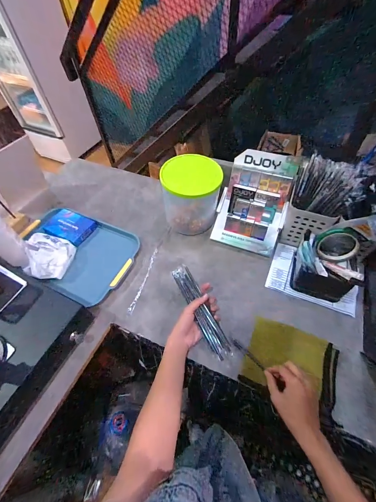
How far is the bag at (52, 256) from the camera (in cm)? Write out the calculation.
Opposite edges: (25, 250), (76, 250)
Physical span ≈ 13.5 cm
Span in the image = 76 - 25 = 51 px
Focal length ≈ 240 px
Depth = focal length × physical span / span in the image = 240 × 13.5 / 51 = 63.5 cm
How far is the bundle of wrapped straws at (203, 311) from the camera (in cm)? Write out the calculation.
Opposite edges: (177, 268), (225, 355)
Physical span ≈ 22.5 cm
Span in the image = √((225 - 177)² + (355 - 268)²) = 99 px
Depth = focal length × physical span / span in the image = 240 × 22.5 / 99 = 54.5 cm
